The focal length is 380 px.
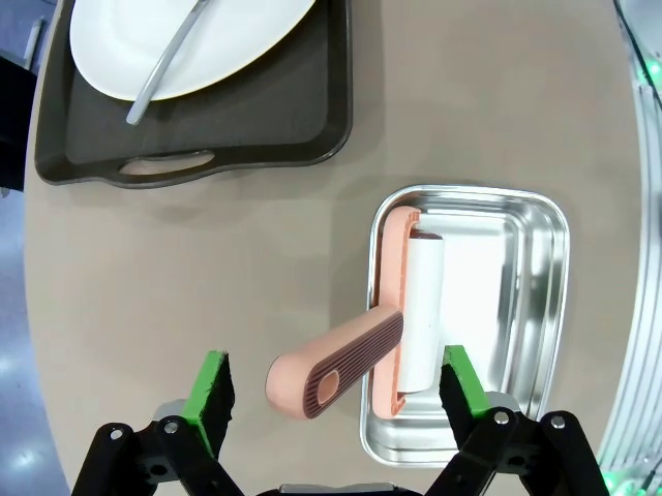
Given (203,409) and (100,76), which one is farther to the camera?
(100,76)

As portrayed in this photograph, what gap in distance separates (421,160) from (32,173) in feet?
1.225

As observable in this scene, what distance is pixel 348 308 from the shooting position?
27.7 cm

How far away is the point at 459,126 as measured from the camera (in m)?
0.259

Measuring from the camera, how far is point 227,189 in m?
0.278

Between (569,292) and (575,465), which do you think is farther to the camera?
(569,292)

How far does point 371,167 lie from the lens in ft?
0.879

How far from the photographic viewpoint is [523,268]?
25.4cm

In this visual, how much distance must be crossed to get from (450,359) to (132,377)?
0.957 feet

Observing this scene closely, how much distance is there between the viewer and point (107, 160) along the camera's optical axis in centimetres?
27.8

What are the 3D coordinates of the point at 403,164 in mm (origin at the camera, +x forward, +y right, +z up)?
(266, 54, 65)

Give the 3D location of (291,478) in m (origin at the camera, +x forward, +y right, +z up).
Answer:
(0.294, -0.035, -0.201)

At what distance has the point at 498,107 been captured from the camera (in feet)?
0.837

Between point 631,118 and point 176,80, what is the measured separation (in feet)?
1.271

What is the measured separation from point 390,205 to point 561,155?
0.161m

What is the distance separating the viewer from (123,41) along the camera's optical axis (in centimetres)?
26.2

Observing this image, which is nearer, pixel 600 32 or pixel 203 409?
pixel 203 409

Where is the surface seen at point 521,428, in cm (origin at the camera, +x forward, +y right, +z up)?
(9.4, 5.7, -5.2)

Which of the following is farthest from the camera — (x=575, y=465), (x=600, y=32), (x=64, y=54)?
(x=64, y=54)

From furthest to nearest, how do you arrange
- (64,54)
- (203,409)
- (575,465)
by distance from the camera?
(64,54) → (203,409) → (575,465)

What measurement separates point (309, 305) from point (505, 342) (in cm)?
15.4

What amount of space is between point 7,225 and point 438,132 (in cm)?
184.9

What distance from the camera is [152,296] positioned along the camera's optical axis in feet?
0.954
